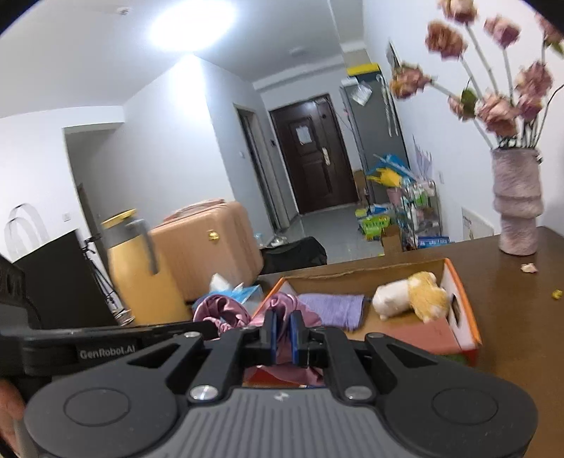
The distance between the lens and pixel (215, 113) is 269.7 cm.
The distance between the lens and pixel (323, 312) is 44.6 cm.
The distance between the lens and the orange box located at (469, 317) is 25.4 cm.
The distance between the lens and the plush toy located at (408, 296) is 39.2 cm.
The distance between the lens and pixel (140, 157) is 294.3 cm.
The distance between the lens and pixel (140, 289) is 51.9 cm.
